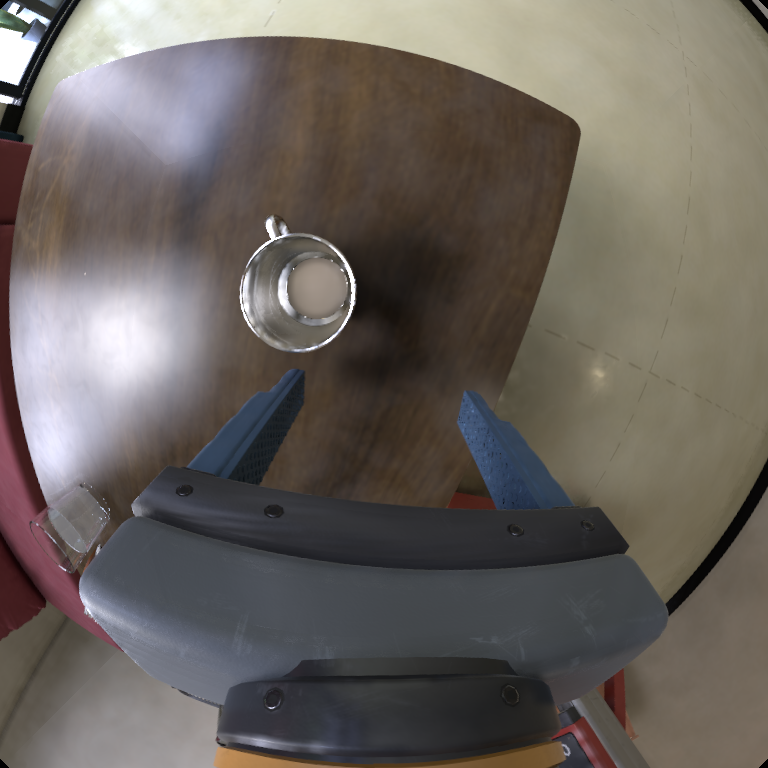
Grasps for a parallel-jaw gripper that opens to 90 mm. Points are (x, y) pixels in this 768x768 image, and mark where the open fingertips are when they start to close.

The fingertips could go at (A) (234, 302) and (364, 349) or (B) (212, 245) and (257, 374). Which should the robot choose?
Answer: A

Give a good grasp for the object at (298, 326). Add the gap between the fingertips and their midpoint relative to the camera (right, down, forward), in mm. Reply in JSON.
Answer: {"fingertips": [[298, 205], [322, 351]], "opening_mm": 90, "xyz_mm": [-44, -62, 179]}

